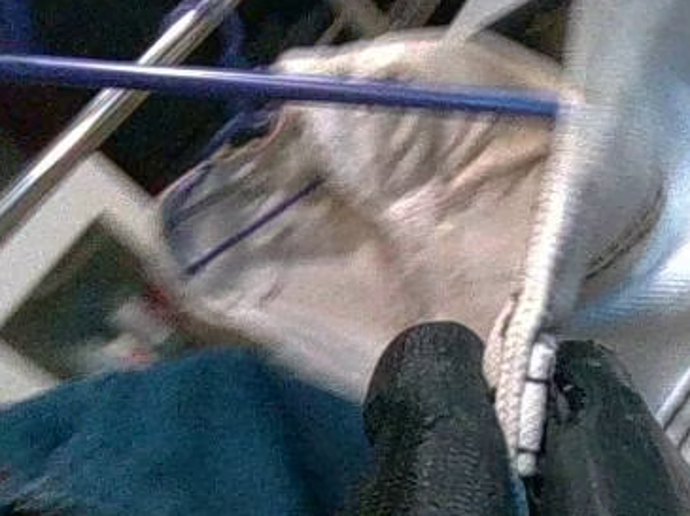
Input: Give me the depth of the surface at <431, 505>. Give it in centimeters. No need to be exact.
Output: 6 cm
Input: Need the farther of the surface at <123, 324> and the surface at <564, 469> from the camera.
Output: the surface at <123, 324>
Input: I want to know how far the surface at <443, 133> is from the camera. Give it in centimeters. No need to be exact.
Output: 61 cm
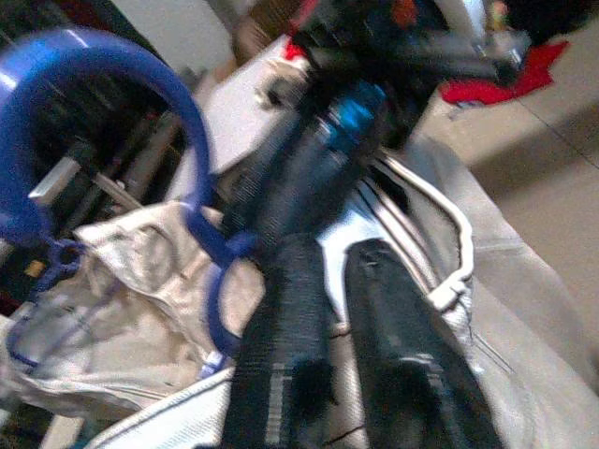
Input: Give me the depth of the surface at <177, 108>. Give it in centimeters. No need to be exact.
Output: 9 cm
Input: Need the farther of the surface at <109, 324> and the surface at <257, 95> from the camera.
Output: the surface at <257, 95>
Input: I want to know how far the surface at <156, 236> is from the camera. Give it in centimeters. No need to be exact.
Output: 55 cm
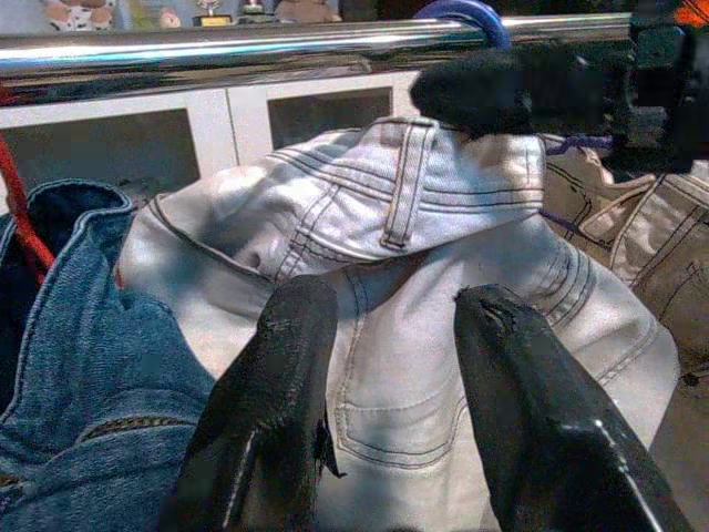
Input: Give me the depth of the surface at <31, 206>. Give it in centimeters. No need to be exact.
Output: 15 cm
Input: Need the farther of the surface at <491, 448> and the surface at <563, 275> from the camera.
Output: the surface at <563, 275>
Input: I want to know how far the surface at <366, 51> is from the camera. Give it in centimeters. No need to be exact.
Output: 16 cm
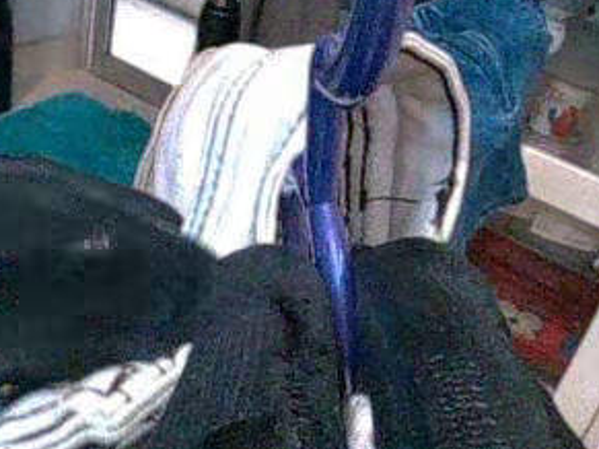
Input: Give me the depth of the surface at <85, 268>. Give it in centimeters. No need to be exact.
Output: 11 cm
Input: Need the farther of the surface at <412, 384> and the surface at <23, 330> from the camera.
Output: the surface at <23, 330>
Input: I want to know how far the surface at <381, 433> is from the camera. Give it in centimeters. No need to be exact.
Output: 7 cm
